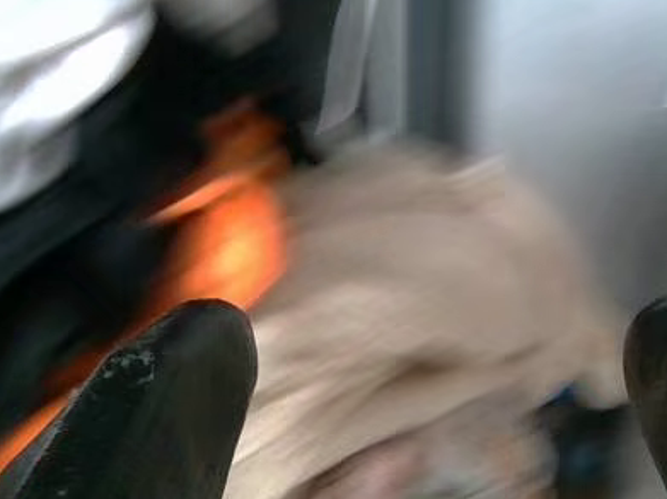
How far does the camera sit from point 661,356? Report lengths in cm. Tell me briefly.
It's roughly 8.7 cm from the lens.
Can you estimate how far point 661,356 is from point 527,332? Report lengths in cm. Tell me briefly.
Roughly 19.6 cm.
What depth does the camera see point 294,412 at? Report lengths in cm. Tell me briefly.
The camera is 18.5 cm from point 294,412.
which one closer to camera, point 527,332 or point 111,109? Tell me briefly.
Point 111,109, by the look of it.
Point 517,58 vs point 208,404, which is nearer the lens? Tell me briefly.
Point 208,404 sits closer.
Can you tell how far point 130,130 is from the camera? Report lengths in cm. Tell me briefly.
Somewhere near 21.9 cm.
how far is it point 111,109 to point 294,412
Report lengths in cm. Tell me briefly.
Around 10.6 cm.
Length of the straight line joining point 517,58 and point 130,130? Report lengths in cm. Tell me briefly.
roughly 73.4 cm
